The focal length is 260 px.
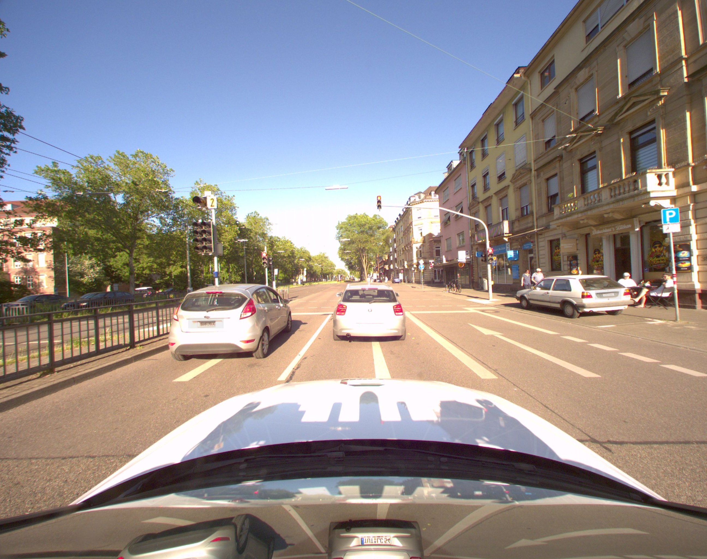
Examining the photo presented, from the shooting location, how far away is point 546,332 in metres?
7.10

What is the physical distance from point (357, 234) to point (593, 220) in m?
51.7

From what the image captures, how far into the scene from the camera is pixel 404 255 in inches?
2508

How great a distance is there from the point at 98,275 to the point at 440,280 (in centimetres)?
5707

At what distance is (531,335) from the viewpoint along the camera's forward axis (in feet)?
22.3

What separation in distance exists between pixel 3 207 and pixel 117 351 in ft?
71.5

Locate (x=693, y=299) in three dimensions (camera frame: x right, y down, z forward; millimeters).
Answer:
(11355, 703, 8965)

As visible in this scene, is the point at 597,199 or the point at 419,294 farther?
the point at 419,294

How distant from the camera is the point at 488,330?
7.37 metres

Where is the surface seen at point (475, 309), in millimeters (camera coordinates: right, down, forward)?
(5370, 1423, 12108)

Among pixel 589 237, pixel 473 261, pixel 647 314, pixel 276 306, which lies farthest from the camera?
pixel 473 261

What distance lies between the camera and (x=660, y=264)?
1018 centimetres

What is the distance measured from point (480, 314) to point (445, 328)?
3468 millimetres

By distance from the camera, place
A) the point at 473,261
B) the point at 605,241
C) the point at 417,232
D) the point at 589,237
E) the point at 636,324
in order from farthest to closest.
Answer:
the point at 417,232 → the point at 473,261 → the point at 589,237 → the point at 605,241 → the point at 636,324

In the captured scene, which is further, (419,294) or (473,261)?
(473,261)

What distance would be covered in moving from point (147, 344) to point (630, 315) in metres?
13.9

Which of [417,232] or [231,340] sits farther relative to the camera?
[417,232]

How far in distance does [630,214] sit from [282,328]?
46.7 feet

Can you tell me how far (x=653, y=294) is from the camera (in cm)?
960

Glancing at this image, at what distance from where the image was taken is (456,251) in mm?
30524

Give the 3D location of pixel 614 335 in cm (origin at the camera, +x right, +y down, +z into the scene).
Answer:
(642, 141, 663)

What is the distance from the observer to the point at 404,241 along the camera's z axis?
63.3 metres

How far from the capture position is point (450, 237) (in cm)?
3247
